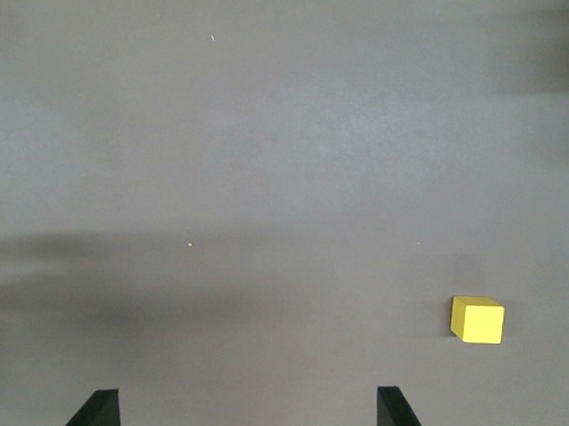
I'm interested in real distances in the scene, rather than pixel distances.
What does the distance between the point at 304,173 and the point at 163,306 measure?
274 mm

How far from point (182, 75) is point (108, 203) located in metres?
0.20

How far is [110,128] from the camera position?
1.948 ft

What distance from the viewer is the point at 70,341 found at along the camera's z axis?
62.1cm

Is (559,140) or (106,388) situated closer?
(559,140)

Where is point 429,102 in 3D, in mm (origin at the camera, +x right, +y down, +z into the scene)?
(189, -145, 583)

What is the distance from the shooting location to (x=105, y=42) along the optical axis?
585 mm

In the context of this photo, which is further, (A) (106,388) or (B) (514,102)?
(A) (106,388)

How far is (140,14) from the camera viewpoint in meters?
0.58

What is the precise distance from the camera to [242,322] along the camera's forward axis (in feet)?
2.01

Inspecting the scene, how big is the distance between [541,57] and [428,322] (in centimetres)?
37.9

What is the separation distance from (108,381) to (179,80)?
442mm

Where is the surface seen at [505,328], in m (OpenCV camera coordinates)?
(0.309, 0.162, 0.607)

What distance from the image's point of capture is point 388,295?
60.6 centimetres

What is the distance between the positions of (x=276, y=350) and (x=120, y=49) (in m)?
0.46

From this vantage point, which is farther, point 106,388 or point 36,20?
point 106,388

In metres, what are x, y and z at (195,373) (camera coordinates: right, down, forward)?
(-0.130, 0.234, 0.622)

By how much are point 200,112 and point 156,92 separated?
0.07 meters

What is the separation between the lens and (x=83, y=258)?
0.61 metres

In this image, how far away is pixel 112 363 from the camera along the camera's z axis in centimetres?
62.3

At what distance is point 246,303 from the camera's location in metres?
0.61
